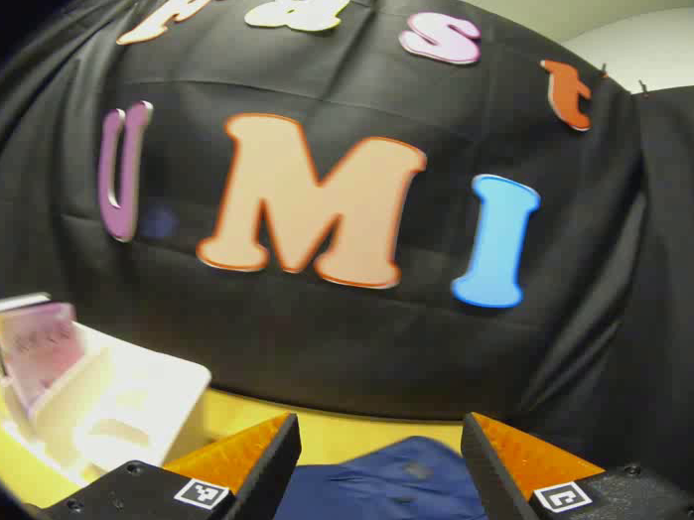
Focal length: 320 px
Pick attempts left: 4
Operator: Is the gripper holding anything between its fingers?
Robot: No, nothing gripped.
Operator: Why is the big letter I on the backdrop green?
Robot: It's blue, not green.
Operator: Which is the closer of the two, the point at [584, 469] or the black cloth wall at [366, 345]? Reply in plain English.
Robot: That would be the point at [584, 469].
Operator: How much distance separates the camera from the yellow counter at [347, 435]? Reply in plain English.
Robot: Estimated at 541 millimeters.
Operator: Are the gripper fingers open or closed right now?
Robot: The gripper fingers are open.
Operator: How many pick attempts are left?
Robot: There are 4 pick attempts left.
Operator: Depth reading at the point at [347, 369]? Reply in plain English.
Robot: Around 590 millimeters.
